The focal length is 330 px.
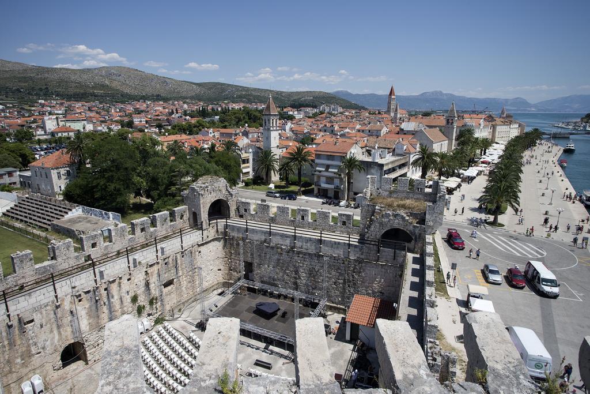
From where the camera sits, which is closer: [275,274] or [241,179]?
[275,274]

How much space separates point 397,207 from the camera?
58.1 ft

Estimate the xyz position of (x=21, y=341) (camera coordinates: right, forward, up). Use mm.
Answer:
(-9841, 11859, -5206)

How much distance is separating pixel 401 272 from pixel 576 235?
76.1 feet

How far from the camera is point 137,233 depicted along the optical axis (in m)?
17.2

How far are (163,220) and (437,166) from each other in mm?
37507

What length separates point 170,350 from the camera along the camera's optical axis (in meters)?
15.1

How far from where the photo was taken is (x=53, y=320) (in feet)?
41.4

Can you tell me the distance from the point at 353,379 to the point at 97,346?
10.9 metres

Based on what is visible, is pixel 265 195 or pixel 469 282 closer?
pixel 469 282

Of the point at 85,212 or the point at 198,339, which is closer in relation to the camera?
the point at 198,339

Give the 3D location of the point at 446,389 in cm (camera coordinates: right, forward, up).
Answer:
(169, 367, -214)

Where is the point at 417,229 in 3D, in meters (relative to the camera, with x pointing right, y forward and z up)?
(6.10, 16.42, -1.61)

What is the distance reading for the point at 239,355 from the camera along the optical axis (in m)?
15.6

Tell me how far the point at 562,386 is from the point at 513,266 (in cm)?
2145

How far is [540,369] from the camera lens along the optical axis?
421 inches

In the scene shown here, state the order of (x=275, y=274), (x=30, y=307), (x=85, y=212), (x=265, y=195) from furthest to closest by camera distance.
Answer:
1. (x=265, y=195)
2. (x=85, y=212)
3. (x=275, y=274)
4. (x=30, y=307)

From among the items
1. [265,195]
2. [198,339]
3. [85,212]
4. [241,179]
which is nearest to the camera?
[198,339]

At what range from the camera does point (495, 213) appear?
3228cm

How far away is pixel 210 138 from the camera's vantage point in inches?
2963

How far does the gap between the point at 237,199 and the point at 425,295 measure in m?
12.9

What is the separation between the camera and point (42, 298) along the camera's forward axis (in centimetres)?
1252

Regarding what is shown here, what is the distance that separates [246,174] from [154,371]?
46.2m
